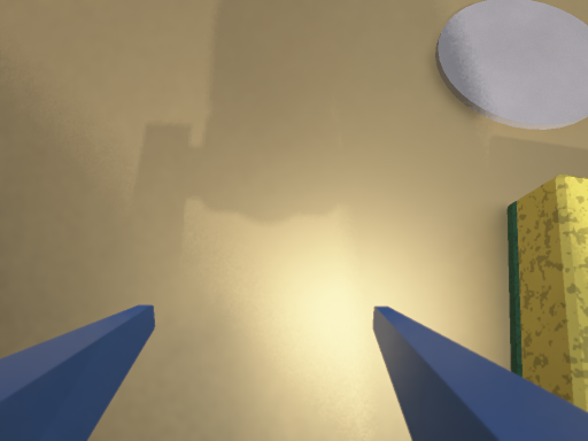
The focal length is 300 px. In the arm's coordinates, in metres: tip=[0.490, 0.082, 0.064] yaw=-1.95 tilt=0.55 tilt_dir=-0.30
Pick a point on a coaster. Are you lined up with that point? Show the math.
Coaster: pixel (517, 63)
Where the gripper would land: (270, 317)
Offset right in the picture ~ 0.138 m
Offset up in the picture ~ 0.139 m
Picture right, in the arm's axes = (cos(yaw), sin(yaw)) = (cos(-1.95), sin(-1.95)) = (-0.370, -0.929)
Picture up, in the arm's axes = (-sin(yaw), cos(yaw)) = (0.929, -0.370)
Move = offset right * picture right + offset up * picture up = 0.138 * (-0.370, -0.929) + 0.139 * (0.929, -0.370) = (0.078, -0.180) m
New position = tip + move = (0.490, 0.082) + (0.078, -0.180) = (0.568, -0.098) m
Distance to move = sqrt(0.078**2 + (-0.180)**2) = 0.196 m
Lined up (within 0.02 m)? 0.196 >= 0.02, so no
